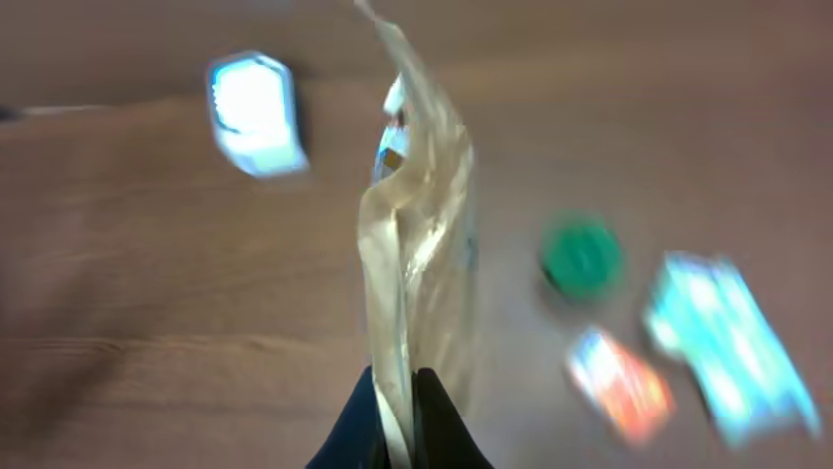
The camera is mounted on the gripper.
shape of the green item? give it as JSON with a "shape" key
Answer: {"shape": "round"}
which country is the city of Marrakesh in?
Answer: Marrakesh is in Morocco.
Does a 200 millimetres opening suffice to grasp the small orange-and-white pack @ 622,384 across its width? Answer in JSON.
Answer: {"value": true}
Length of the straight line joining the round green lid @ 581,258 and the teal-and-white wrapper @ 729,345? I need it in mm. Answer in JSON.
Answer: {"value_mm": 163}
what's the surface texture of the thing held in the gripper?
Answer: wrinkled and shiny
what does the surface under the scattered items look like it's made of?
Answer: It looks like brown wood.
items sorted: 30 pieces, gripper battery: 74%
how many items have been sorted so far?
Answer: 30 pieces
